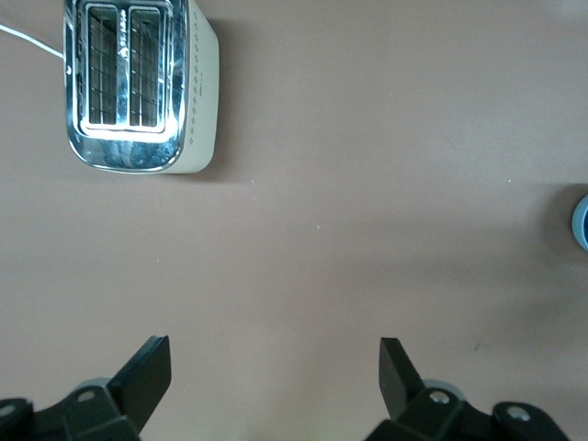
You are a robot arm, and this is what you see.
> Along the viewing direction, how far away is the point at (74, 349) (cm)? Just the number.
67.7
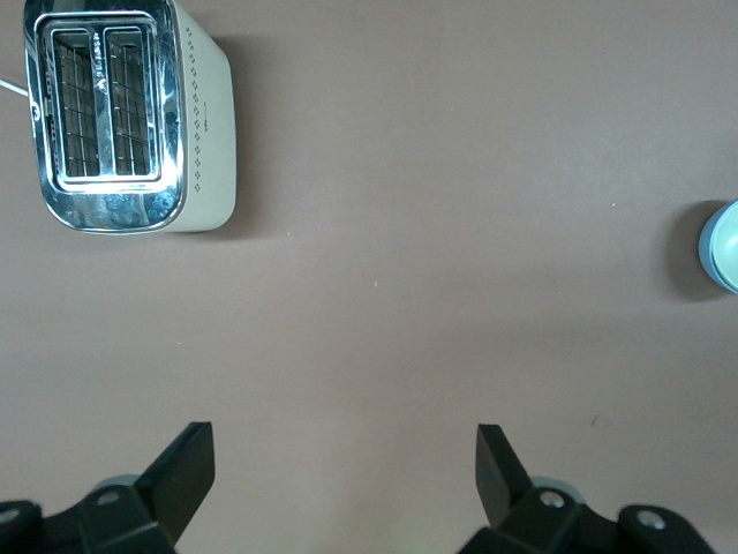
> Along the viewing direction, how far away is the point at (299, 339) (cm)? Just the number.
64.1
